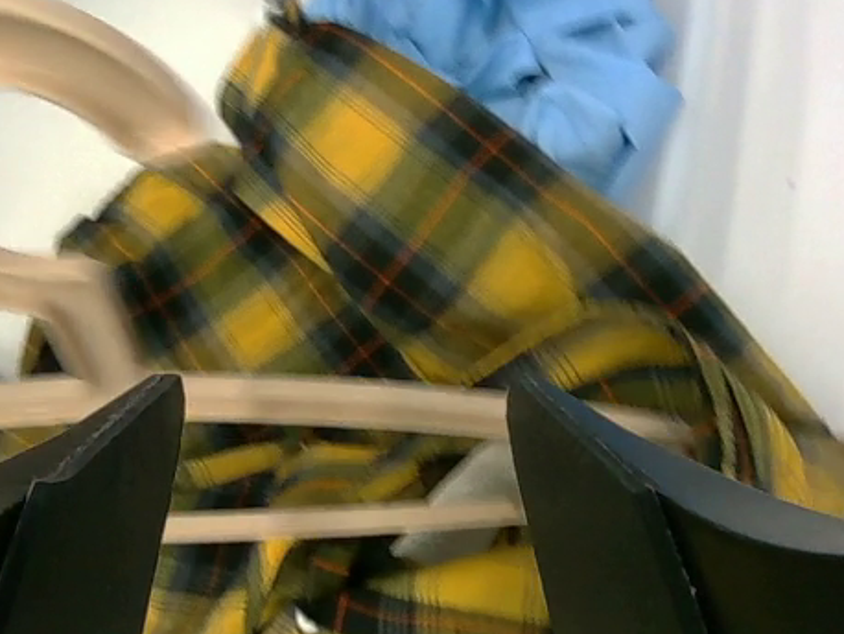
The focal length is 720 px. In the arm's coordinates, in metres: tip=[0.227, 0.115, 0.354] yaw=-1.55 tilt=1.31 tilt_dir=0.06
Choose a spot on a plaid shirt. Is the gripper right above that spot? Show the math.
Plaid shirt: pixel (382, 234)
Spot straight below the gripper: (416, 530)
Offset right in the image: about -0.013 m
Offset up in the image: about 0.167 m
Image right, in the arm's axes = (cos(yaw), sin(yaw)) = (cos(-1.55), sin(-1.55)) = (0.021, -1.000)
Image up, in the arm's axes = (-sin(yaw), cos(yaw)) = (1.000, 0.021)
Move = offset right * image right + offset up * image up = -0.013 * (0.021, -1.000) + 0.167 * (1.000, 0.021) = (0.167, 0.017) m
Goal = tip + move = (0.227, 0.115) + (0.167, 0.017) = (0.394, 0.132) m
Length of the move = sqrt(0.167^2 + 0.017^2) = 0.168 m
Lined up (within 0.02 m)? 0.168 >= 0.02, so no
